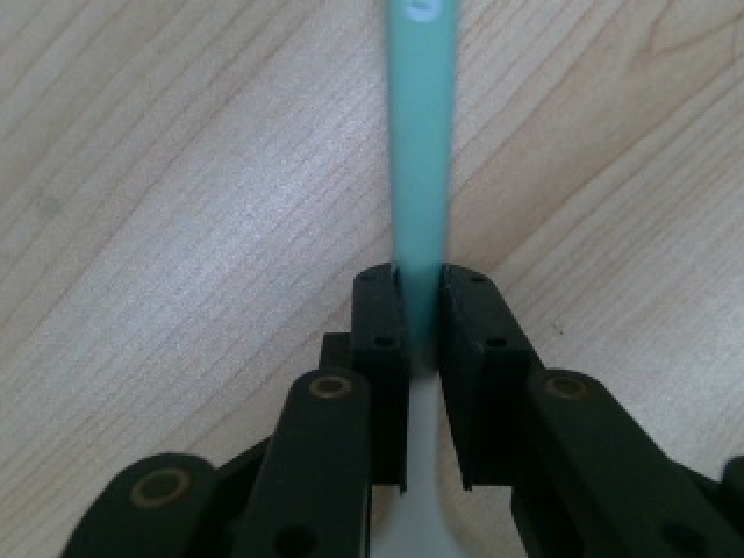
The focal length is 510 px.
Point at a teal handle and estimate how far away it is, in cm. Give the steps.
Pixel: (424, 161)
Edges: (391, 174), (447, 174)
Span in pixels = 447 - 391 = 56 px
Physical span ≈ 1.1 cm
Depth = focal length * physical span / span in pixels = 510 * 1.1 / 56 = 10.0 cm
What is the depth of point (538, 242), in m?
0.110
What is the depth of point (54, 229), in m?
0.112
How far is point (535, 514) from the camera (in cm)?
7.0
